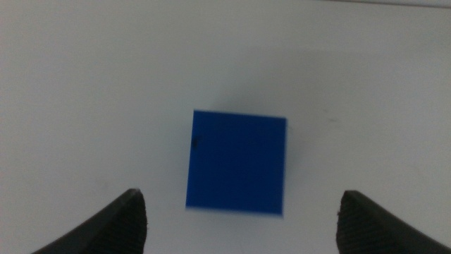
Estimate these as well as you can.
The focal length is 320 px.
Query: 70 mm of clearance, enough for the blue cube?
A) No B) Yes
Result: B
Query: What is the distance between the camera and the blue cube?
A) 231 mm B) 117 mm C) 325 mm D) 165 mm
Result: D
